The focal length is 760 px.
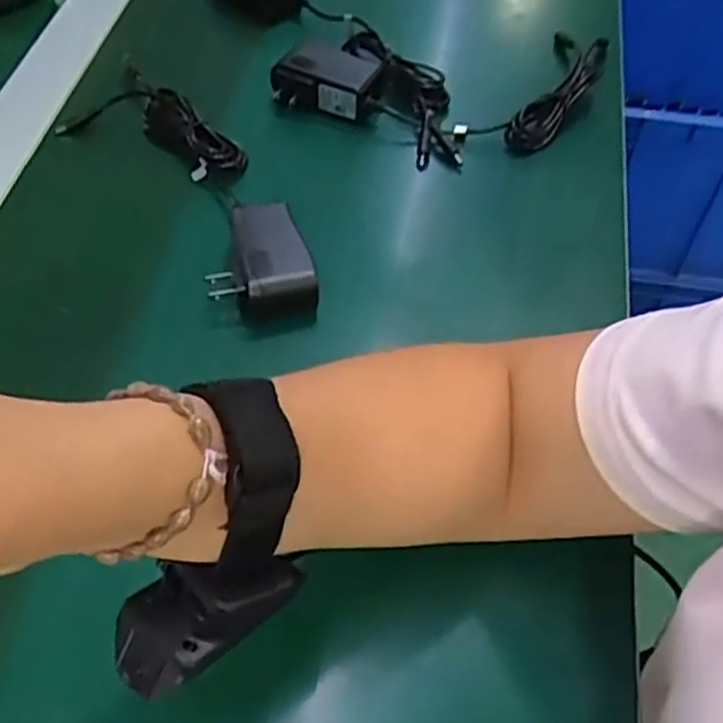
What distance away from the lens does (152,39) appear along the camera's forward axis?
71.6cm

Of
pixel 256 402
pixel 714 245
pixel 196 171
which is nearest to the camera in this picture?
pixel 256 402

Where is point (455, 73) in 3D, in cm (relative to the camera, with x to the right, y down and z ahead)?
(9.7, -29.4, 77.9)

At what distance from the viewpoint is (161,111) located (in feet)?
1.74

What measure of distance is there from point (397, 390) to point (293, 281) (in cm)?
14.9

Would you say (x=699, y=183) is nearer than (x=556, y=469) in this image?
No

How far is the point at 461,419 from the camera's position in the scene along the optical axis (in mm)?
299

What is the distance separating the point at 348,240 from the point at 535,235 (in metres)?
0.16

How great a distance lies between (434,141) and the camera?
53.7 centimetres

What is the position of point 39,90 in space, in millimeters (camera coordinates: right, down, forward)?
(-285, -239, 674)

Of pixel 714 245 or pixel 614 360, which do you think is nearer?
pixel 614 360

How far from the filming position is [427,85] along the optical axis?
54.7 centimetres

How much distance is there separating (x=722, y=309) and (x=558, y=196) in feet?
1.14

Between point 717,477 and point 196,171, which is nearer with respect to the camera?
point 717,477

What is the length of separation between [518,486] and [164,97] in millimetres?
380

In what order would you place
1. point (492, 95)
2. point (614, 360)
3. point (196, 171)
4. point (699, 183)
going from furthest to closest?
point (699, 183) → point (492, 95) → point (196, 171) → point (614, 360)

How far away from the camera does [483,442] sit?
30.2 cm

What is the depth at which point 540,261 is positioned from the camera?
2.225ft

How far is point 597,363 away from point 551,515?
2.76 inches

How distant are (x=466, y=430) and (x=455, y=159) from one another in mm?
275

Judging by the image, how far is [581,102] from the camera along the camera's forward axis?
20.93 inches

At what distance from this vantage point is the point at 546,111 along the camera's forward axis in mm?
523

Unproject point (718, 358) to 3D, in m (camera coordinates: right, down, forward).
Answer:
(0.115, -0.001, 0.246)
